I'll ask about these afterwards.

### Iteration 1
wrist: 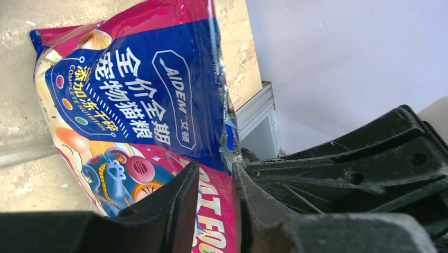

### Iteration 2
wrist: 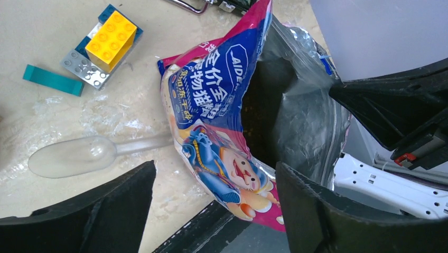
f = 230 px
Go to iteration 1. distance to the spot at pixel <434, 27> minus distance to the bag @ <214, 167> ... 8.7 in
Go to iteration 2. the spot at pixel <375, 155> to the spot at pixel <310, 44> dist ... 27.2 in
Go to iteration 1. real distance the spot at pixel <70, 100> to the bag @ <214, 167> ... 5.9 in
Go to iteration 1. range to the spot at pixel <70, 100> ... 8.0 in
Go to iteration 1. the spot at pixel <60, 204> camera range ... 14.0 in
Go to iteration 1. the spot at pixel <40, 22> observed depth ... 11.4 in
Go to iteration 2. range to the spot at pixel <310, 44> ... 8.6 in
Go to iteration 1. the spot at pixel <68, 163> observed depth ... 10.7 in
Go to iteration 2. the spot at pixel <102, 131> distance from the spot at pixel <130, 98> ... 3.1 in
